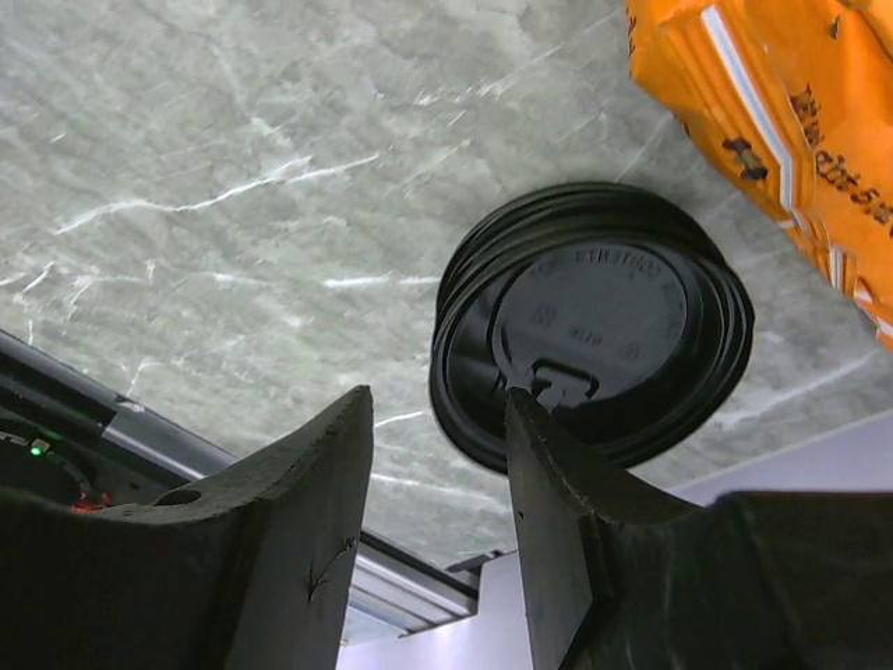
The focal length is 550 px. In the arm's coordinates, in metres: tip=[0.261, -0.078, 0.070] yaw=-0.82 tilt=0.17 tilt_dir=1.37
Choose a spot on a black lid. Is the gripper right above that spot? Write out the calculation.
Black lid: pixel (588, 296)
Spot straight below the gripper: (442, 371)
Error right in the image ≈ 0.039 m
Error up in the image ≈ 0.016 m
Image right, in the arm's axes = (cos(yaw), sin(yaw)) = (cos(-0.82), sin(-0.82)) = (0.682, -0.731)
Image up, in the arm's axes = (-sin(yaw), cos(yaw)) = (0.731, 0.682)
Move = error right * image right + error up * image up = 0.039 * (0.682, -0.731) + 0.016 * (0.731, 0.682) = (0.038, -0.018) m
New position = tip + move = (0.261, -0.078) + (0.038, -0.018) = (0.299, -0.096) m
Length of the move = sqrt(0.038^2 + (-0.018)^2) = 0.042 m
Lined up (within 0.02 m)? 0.042 >= 0.02, so no
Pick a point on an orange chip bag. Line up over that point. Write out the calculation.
Orange chip bag: pixel (779, 90)
Spot straight below the gripper: (442, 371)
Error right in the image ≈ 0.064 m
Error up in the image ≈ 0.079 m
Image right, in the arm's axes = (cos(yaw), sin(yaw)) = (cos(-0.82), sin(-0.82)) = (0.682, -0.731)
Image up, in the arm's axes = (-sin(yaw), cos(yaw)) = (0.731, 0.682)
Move = error right * image right + error up * image up = 0.064 * (0.682, -0.731) + 0.079 * (0.731, 0.682) = (0.101, 0.007) m
New position = tip + move = (0.261, -0.078) + (0.101, 0.007) = (0.362, -0.071) m
Length of the move = sqrt(0.101^2 + 0.007^2) = 0.101 m
Already lined up (within 0.02 m)? 0.101 >= 0.02, so no
